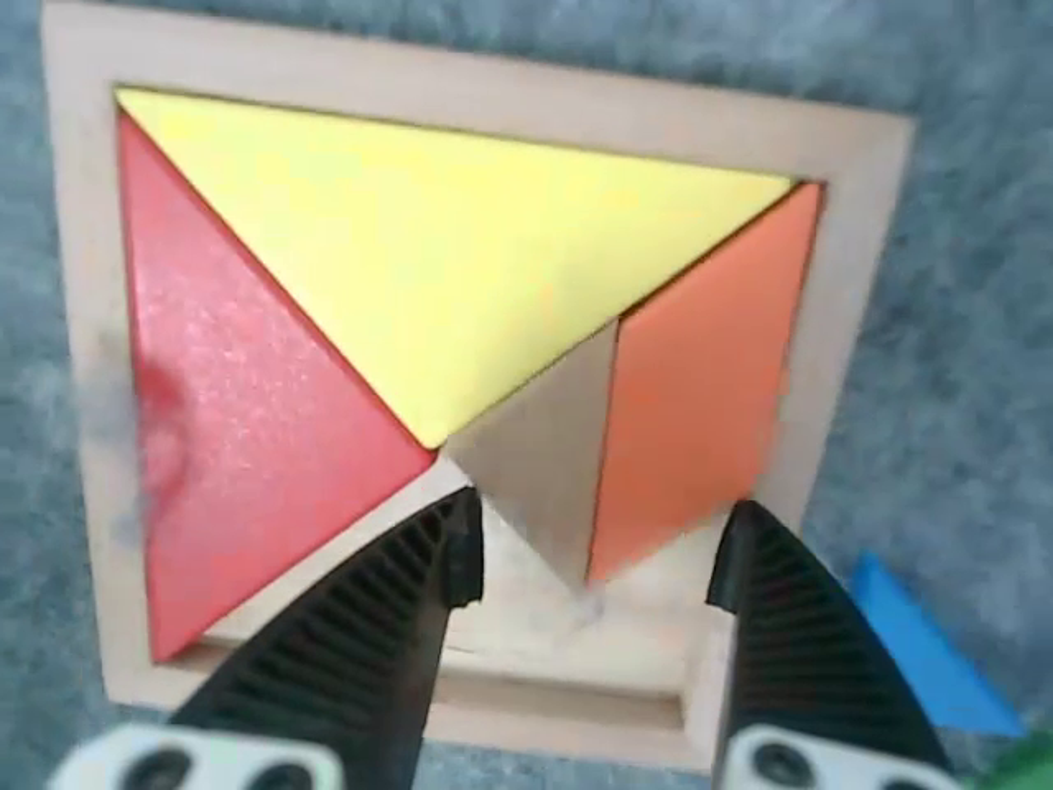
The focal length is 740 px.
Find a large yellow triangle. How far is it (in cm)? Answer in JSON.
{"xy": [461, 249], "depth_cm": 11.0}
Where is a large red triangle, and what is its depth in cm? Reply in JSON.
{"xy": [249, 412], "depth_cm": 12.0}
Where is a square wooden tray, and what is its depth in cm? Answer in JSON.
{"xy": [494, 94], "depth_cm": 10.3}
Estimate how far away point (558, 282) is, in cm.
11.1
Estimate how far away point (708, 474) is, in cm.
12.3
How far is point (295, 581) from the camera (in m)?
0.140
